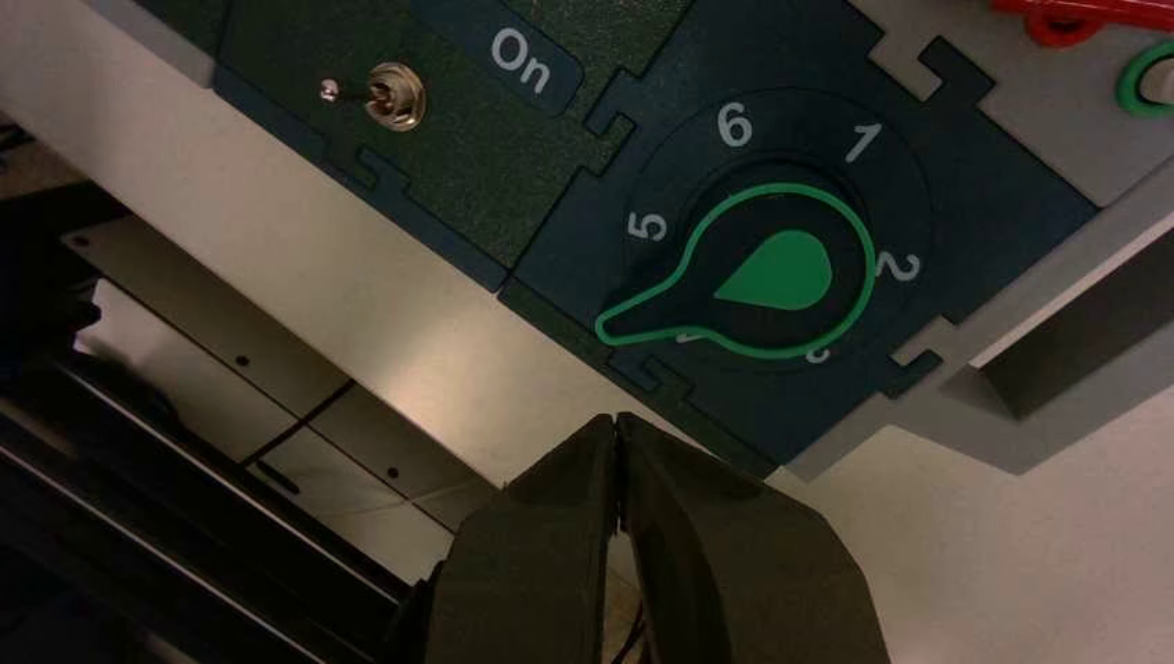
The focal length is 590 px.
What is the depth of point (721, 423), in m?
0.174
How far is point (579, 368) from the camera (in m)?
0.281
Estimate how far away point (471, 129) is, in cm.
15.3
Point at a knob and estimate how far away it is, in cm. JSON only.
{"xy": [773, 274], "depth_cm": 13.0}
